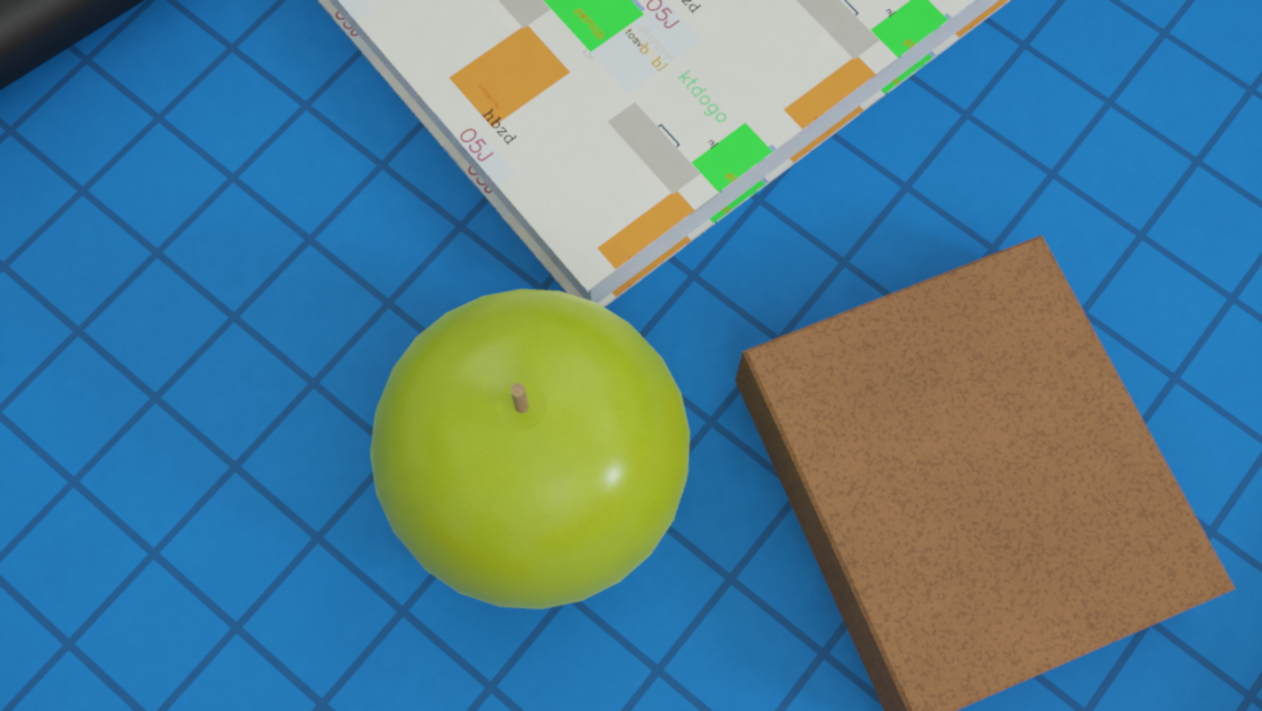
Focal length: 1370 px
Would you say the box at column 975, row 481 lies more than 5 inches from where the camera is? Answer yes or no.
yes
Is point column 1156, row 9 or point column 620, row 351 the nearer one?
point column 620, row 351
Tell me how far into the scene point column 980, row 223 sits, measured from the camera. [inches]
12.6
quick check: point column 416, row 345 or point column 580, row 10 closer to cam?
point column 416, row 345
